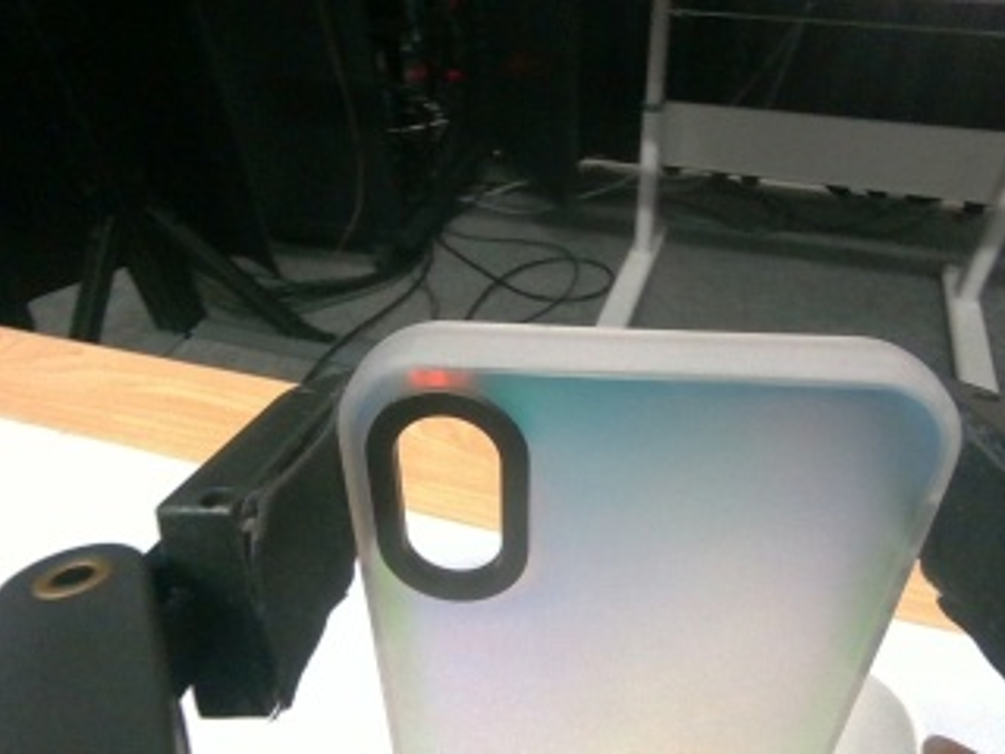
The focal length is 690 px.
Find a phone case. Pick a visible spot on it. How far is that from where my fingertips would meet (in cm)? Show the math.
Where the fingertips would meet: pixel (615, 415), depth ≈ 11.2 cm
Phone case: pixel (727, 463), depth ≈ 7.3 cm
Forward = object depth - fingertip depth = 7.3 - 11.2 = -3.9 cm
Right of the fingertips ≈ 0.9 cm
Down from the fingertips ≈ 0.3 cm
Straight-line distance = √(forward² + right² + down²) = √((-3.9)² + 0.9² + 0.3²) = 4.0 cm
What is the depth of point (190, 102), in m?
1.254
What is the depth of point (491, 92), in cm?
189.7
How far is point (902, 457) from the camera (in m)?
0.073
